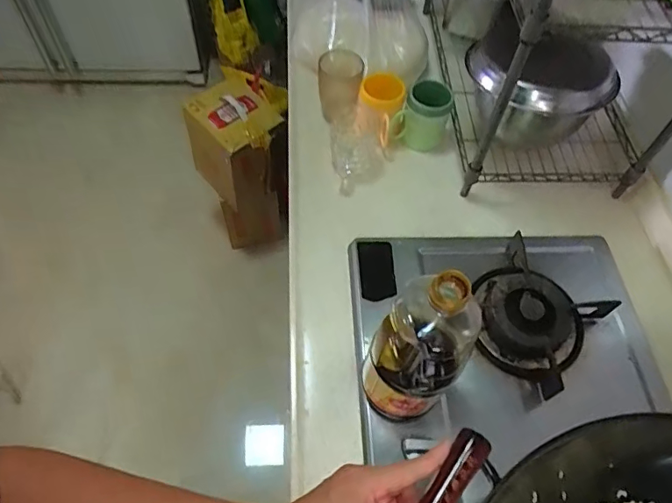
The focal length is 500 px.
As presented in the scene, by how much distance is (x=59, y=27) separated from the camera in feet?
4.353

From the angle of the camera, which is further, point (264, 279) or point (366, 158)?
point (264, 279)

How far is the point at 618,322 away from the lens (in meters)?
0.714

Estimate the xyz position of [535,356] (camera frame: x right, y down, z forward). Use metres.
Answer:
(0.269, 0.141, 0.673)

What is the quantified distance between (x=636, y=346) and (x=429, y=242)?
0.325 meters

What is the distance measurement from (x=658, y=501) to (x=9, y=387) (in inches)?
63.85

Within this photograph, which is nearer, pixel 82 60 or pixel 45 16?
pixel 45 16

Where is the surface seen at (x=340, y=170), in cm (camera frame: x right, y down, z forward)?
(0.8, -13.7, 84.4)

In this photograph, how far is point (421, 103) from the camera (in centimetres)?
88.8

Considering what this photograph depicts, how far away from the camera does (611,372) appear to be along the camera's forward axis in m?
0.701

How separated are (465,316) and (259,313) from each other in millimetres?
1641

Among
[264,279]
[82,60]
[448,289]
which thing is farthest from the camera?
[264,279]

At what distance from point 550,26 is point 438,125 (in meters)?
0.312

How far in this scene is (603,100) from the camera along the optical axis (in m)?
0.757

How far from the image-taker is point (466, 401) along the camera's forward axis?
2.167ft

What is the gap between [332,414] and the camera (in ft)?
3.171

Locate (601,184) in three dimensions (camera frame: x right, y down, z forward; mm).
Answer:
(456, -115, 857)

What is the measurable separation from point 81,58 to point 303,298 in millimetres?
1150

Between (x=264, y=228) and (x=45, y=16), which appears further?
(x=264, y=228)

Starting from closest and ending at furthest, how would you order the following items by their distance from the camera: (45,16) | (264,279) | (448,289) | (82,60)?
(448,289)
(45,16)
(82,60)
(264,279)

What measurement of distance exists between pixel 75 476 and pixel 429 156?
751 millimetres

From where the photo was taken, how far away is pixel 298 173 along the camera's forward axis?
0.937 metres

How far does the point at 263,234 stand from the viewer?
1781 millimetres
